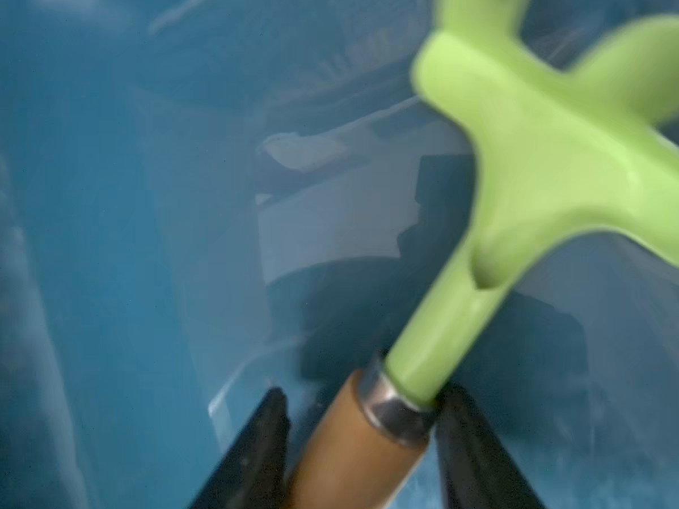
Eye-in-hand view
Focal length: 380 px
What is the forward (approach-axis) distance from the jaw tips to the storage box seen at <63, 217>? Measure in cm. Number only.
3
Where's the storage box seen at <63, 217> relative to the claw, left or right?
left
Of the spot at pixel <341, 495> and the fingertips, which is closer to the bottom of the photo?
the spot at pixel <341, 495>
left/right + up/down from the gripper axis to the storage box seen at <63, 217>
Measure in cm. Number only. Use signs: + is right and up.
(-9, 3)
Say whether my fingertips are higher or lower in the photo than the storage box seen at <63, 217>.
lower
